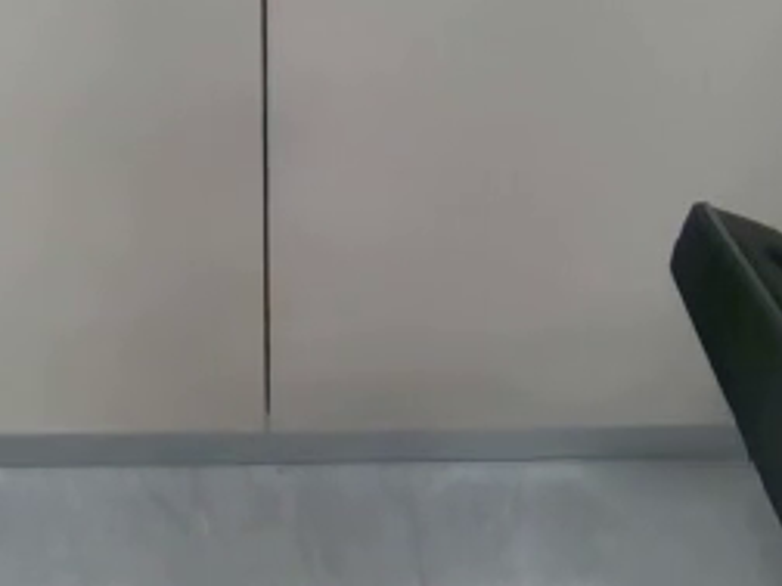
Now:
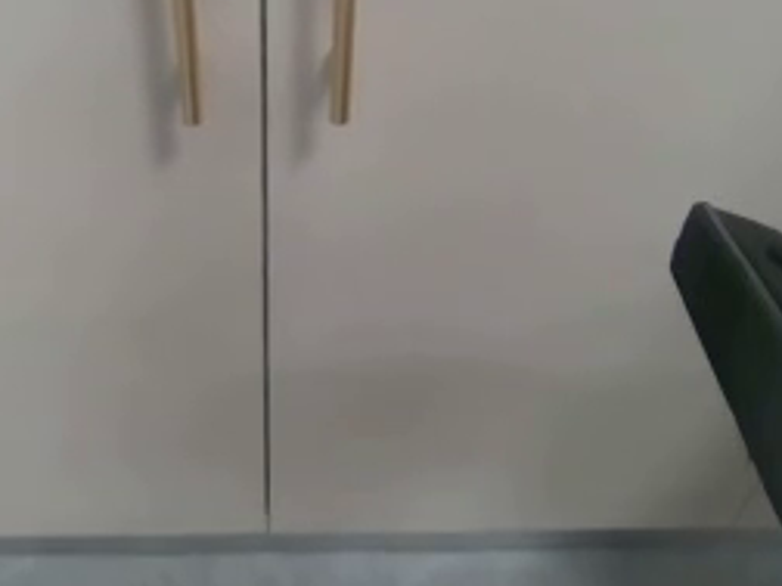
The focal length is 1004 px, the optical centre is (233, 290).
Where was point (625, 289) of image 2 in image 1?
[680, 113]
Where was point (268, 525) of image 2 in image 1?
[267, 425]
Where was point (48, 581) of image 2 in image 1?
[22, 493]
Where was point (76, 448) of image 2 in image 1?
[49, 319]
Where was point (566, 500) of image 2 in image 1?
[603, 392]
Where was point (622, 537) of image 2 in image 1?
[661, 447]
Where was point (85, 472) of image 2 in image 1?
[60, 352]
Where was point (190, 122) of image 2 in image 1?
out of view
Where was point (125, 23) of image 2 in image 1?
out of view
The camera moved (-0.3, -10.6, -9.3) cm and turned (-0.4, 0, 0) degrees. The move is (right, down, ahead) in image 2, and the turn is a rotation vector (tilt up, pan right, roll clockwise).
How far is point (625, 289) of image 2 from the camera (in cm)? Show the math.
Same point in image 1: (680, 113)
Lens distortion: small
Without the rotation = (680, 113) rotated by (0.4, 0, 0) degrees = (681, 106)
Parallax in y = 106 - 289 = -183 px
Pixels from centre = 106 - 290 = -184 px
Depth = (focal length * move down - pixels from centre * move ahead) / parallax = (1004 * (-10.6) - (-184) * (-9.3)) / (-183) = (-10642.4 - 1711.2) / (-183) = -12353.6 / (-183) = 67.5 cm
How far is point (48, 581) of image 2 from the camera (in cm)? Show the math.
Same point in image 1: (22, 493)
Lens distortion: small
Without the rotation = (22, 493) rotated by (0.4, 0, 0) degrees = (22, 486)
Parallax in y = 486 - 581 = -95 px
Pixels from centre = 486 - 290 = 196 px
Depth = (focal length * move down - pixels from centre * move ahead) / parallax = (1004 * (-10.6) - 196 * (-9.3)) / (-95) = (-10642.4 - (-1822.8)) / (-95) = -8819.6 / (-95) = 92.8 cm
